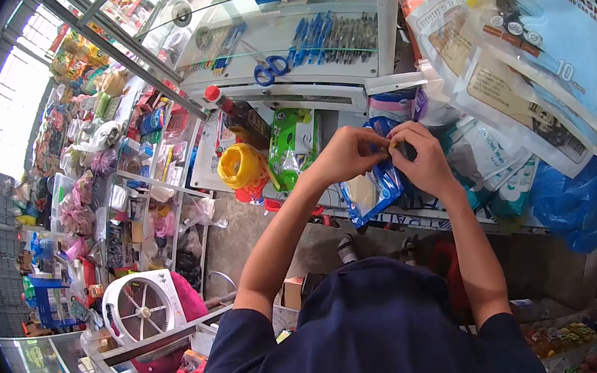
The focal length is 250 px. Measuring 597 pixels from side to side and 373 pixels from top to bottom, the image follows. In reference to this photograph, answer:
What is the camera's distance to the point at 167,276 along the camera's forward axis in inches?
36.76

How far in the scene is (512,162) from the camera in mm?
326

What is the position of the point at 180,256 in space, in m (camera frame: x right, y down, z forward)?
(-0.883, 0.497, 1.598)

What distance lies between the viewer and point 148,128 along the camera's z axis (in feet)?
4.205

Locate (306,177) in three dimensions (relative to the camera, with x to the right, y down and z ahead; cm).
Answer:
(1.2, -1.5, 38.7)

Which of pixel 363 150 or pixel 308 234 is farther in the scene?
pixel 308 234

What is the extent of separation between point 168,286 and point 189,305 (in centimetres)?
12.3

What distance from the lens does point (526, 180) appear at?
338mm

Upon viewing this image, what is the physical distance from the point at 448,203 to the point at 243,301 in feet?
1.291

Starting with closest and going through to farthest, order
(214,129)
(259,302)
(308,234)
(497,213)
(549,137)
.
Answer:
1. (549,137)
2. (259,302)
3. (497,213)
4. (214,129)
5. (308,234)

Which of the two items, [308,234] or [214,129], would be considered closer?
[214,129]

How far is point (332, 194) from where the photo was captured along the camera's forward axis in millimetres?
611

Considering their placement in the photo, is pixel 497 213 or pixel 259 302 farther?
pixel 497 213

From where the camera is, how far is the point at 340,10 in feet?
1.565

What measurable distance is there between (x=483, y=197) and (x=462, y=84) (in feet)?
1.406

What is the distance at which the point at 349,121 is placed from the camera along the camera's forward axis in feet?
2.111

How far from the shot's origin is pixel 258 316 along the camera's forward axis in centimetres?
34.6

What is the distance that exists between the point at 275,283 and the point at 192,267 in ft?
4.949

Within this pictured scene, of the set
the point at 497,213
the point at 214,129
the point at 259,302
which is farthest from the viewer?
the point at 214,129

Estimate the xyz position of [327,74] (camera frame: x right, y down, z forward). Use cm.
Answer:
(5.2, -23.0, 46.5)

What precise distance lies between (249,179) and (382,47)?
442 millimetres

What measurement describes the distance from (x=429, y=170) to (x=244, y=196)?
0.487 meters

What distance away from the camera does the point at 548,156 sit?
5.36 inches
